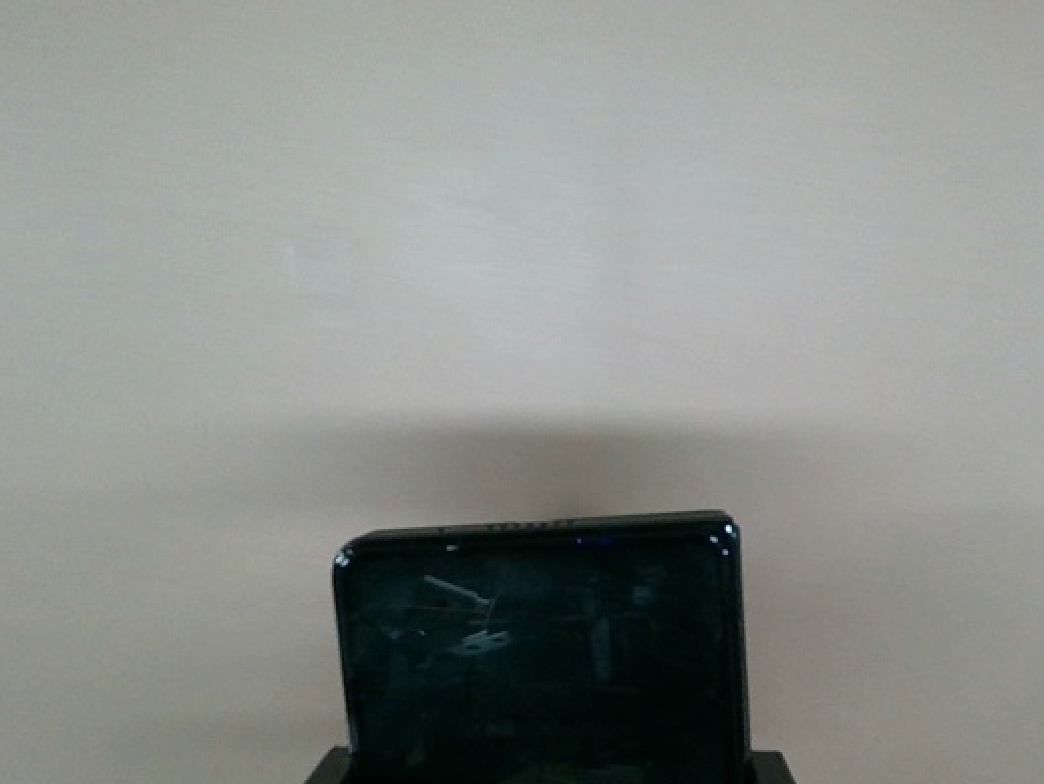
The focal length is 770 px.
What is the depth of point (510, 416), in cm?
24.9
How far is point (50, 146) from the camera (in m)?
0.23
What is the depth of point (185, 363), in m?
0.24
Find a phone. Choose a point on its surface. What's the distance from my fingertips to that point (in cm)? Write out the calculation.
Where the fingertips would meet: pixel (556, 777), depth ≈ 16.4 cm
Phone: pixel (543, 675), depth ≈ 13.3 cm
Ahead = object depth - fingertip depth = 13.3 - 16.4 = -3.1 cm
Right of the fingertips ≈ 0.0 cm
Down from the fingertips ≈ -3.0 cm
Straight-line distance = sqrt(ahead^2 + right^2 + down^2) = sqrt((-3.1)^2 + 0.0^2 + (-3.0)^2) = 4.3 cm
